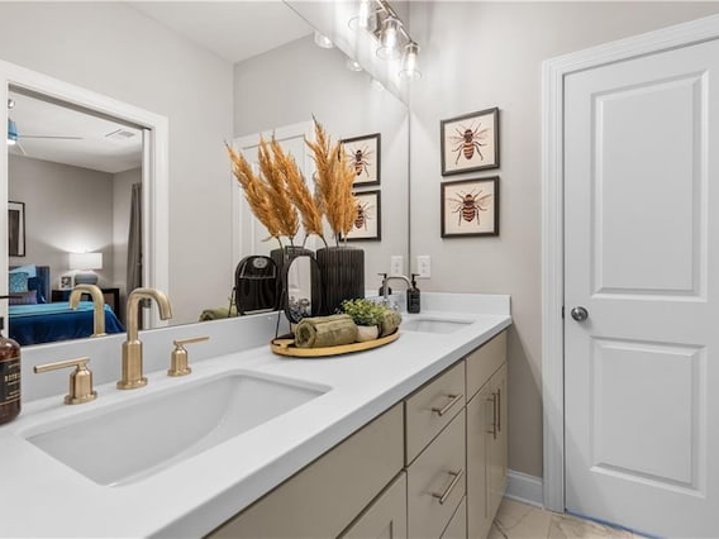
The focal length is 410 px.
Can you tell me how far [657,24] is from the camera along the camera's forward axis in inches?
64.0

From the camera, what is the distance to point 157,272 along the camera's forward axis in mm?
990

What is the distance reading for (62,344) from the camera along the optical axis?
2.72 ft

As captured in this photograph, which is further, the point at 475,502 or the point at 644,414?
the point at 644,414

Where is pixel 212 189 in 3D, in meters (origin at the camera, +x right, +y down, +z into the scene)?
(-0.41, -0.22, 1.14)

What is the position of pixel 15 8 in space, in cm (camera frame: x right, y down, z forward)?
(-64, -48, 75)

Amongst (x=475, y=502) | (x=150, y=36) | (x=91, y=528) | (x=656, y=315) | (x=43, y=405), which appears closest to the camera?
(x=91, y=528)

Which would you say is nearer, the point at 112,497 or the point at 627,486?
the point at 112,497

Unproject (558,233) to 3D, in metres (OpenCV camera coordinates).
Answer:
(0.88, -0.16, 1.80)

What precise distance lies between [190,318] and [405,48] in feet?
5.61

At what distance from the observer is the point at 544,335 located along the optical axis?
1837 millimetres

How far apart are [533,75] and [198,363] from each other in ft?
6.05

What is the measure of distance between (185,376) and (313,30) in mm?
1285

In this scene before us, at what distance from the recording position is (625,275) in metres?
1.67

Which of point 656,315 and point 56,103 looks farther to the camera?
point 656,315

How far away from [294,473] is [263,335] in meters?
0.76

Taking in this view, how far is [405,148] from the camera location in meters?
2.15

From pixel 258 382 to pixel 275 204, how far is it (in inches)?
21.8

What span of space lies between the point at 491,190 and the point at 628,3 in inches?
35.6

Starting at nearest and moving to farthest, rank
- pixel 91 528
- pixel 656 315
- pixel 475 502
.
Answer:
pixel 91 528, pixel 475 502, pixel 656 315

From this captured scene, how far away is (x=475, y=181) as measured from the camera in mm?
1982

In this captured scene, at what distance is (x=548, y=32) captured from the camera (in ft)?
6.03

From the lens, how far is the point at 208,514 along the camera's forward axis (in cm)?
45
